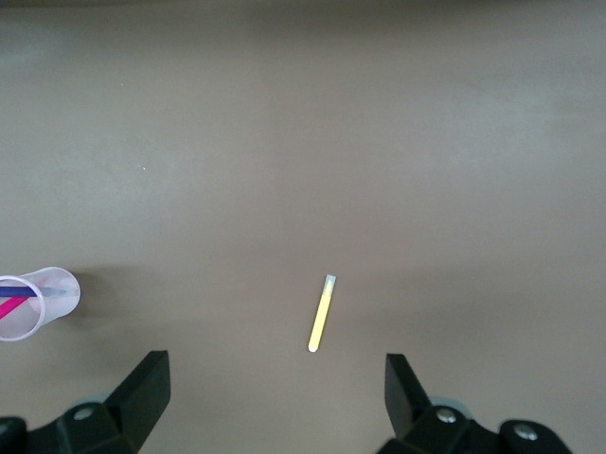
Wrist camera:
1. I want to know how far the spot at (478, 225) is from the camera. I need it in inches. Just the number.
25.0
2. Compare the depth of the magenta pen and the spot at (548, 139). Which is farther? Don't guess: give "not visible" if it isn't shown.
spot at (548, 139)
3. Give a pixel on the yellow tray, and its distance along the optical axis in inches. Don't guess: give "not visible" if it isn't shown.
not visible
